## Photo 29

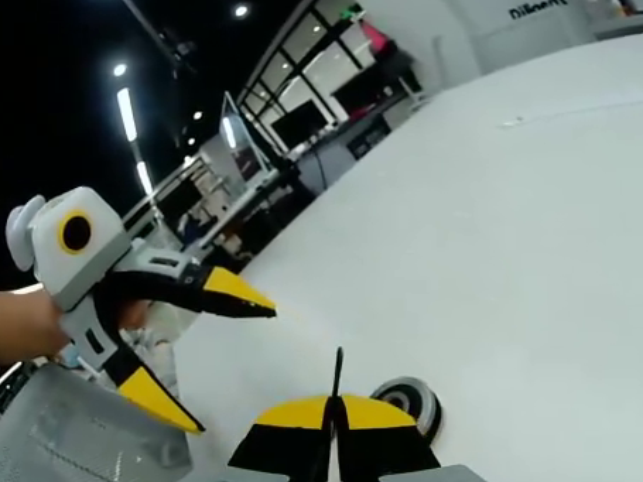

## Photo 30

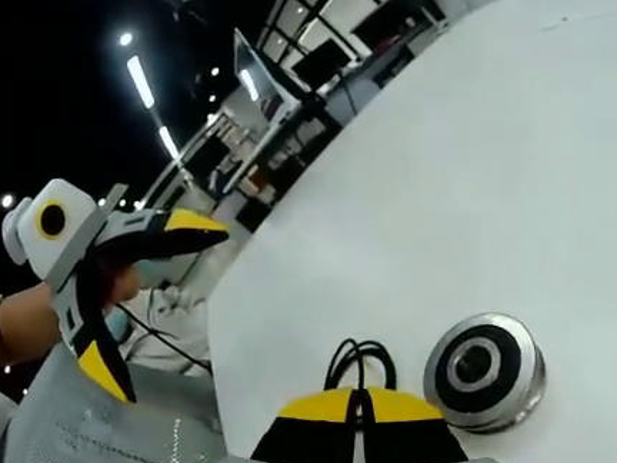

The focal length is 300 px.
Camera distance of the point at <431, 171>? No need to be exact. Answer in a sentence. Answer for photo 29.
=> The point at <431, 171> sits about 41 centimetres away.
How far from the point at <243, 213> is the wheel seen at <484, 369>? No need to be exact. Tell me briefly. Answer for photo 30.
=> Close to 351 centimetres.
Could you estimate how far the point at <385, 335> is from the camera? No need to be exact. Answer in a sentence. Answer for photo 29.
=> The camera is 21 centimetres from the point at <385, 335>.
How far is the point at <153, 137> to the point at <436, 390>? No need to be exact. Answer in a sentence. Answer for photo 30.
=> That's roughly 440 centimetres.
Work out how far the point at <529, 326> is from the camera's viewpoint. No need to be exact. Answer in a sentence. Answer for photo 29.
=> The camera is 13 centimetres from the point at <529, 326>.
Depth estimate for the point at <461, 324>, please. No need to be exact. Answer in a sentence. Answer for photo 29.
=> I'd say 17 centimetres.
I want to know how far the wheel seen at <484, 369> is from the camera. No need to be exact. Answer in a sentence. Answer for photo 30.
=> It's roughly 8 centimetres from the lens.
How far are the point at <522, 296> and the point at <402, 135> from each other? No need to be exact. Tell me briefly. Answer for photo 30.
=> Best guess: 28 centimetres.
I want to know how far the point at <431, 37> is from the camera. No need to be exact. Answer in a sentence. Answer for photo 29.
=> I'd estimate 156 centimetres.
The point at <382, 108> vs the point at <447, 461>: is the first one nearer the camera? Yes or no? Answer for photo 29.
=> No
